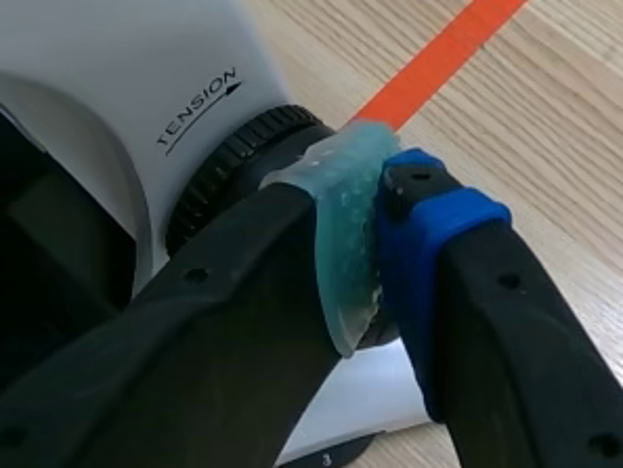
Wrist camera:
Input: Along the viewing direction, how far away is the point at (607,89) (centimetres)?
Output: Roughly 37.9 cm from the viewpoint.
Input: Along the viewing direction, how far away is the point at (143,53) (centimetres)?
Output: Roughly 17.3 cm from the viewpoint.
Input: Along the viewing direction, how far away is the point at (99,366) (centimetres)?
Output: Roughly 8.0 cm from the viewpoint.
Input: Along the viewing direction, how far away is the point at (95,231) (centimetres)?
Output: Roughly 20.6 cm from the viewpoint.
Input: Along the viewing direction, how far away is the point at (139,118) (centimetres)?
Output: Roughly 18.4 cm from the viewpoint.
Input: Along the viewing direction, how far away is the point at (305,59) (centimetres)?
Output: Roughly 40.1 cm from the viewpoint.
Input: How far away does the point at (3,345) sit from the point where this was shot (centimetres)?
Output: Looks like 18.3 cm.
